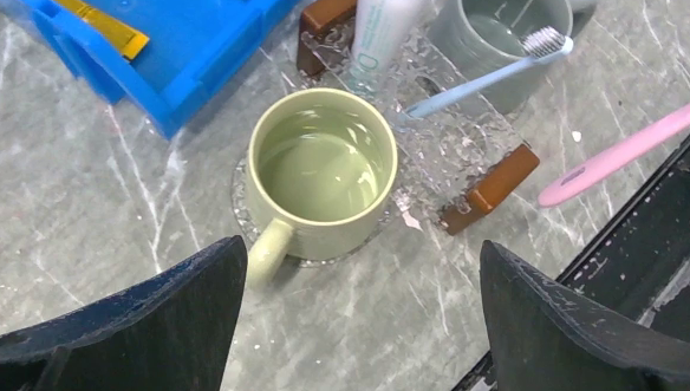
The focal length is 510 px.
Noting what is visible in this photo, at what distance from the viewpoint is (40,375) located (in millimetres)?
64

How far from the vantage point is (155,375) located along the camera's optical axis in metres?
0.094

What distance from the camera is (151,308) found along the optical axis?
0.093m

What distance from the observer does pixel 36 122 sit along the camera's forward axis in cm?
39.1

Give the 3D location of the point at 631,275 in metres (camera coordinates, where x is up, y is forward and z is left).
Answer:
(-0.068, 0.412, -0.242)

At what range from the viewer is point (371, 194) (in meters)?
0.401

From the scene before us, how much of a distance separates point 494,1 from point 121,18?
12.14 inches

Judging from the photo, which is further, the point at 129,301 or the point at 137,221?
the point at 137,221

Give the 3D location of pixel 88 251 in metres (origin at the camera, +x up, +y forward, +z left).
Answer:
(-0.039, 0.370, 0.179)

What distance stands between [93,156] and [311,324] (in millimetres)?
202

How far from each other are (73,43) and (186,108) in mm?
78

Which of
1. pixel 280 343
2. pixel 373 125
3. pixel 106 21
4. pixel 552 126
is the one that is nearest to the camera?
pixel 373 125

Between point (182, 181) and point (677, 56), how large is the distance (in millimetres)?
486

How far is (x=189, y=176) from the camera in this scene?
0.393 metres

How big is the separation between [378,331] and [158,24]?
300 mm

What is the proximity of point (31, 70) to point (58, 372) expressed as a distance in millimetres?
407

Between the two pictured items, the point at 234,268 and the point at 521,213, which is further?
the point at 521,213

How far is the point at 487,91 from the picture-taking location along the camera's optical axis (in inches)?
15.46

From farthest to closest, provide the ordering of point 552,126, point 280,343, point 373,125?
1. point 552,126
2. point 280,343
3. point 373,125

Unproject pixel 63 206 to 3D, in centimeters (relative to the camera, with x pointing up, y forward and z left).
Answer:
(-0.7, 37.6, 20.0)

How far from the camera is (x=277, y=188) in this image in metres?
0.386

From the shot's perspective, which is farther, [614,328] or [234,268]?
[234,268]

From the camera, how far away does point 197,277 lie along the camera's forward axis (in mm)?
113
